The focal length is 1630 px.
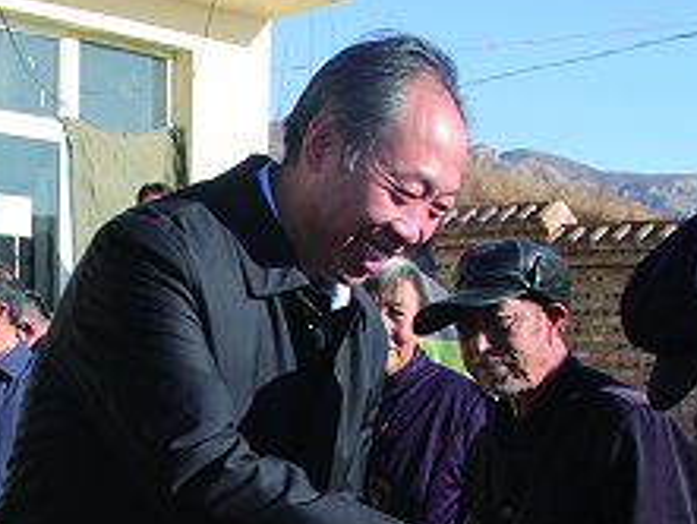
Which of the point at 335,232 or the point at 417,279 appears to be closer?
the point at 335,232

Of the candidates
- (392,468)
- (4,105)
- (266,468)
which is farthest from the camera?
(4,105)

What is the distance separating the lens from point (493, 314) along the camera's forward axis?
139 inches

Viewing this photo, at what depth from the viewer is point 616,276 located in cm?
1265

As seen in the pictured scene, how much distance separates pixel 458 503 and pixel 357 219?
7.59ft

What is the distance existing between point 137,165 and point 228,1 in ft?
4.40

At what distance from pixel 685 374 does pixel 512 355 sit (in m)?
0.91

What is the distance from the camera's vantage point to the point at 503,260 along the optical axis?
3.68 metres

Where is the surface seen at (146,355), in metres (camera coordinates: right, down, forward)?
(-0.27, 0.12, 2.19)

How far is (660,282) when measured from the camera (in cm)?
263

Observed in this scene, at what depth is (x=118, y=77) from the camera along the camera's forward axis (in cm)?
1085

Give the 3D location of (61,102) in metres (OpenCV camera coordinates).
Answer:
(-1.84, -1.03, 10.45)

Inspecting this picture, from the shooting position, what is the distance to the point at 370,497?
4.68 m

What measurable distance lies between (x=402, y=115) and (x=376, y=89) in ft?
0.18

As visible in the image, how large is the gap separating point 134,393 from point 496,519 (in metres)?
1.46

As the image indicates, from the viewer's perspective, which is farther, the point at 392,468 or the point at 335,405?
the point at 392,468

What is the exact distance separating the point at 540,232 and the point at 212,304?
1112 cm

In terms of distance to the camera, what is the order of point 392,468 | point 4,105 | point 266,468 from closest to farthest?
point 266,468
point 392,468
point 4,105

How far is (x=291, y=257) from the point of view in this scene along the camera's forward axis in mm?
2401

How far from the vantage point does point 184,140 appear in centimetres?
1098

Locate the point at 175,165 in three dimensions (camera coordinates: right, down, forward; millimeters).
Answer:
(-1155, -645, 10898)

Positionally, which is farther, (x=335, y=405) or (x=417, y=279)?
(x=417, y=279)

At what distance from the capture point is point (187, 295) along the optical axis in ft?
7.33
